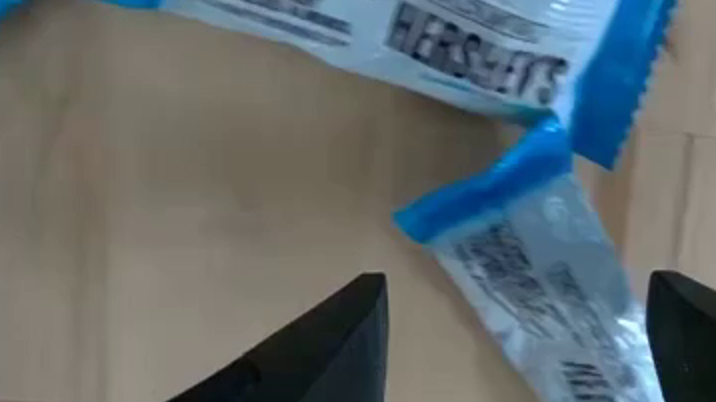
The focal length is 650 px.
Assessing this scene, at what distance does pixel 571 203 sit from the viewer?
0.351 feet

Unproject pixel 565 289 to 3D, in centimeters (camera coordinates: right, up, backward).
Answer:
(3.5, -1.5, -10.7)

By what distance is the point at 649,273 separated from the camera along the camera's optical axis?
12.8cm

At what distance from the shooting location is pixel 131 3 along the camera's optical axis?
10.7 centimetres

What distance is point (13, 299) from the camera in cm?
13.1

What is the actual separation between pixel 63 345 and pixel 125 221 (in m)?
0.03

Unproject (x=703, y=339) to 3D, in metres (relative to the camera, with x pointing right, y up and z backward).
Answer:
(0.045, -0.018, -0.080)

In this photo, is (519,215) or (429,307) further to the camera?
(429,307)

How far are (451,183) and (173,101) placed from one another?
0.05m

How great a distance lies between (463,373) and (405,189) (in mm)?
41

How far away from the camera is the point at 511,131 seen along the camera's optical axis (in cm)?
12.0

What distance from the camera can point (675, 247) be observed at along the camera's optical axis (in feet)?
0.41

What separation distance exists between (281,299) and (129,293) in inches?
1.09

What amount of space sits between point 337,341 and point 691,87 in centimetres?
8.5

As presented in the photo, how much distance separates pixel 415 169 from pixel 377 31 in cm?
2.9

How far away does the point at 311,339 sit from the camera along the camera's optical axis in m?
0.08

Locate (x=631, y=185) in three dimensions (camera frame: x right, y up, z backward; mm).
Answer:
(54, 3, -123)

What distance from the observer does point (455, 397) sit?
135mm

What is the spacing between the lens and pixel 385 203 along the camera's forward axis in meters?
0.12

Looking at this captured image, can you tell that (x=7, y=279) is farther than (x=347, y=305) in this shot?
Yes
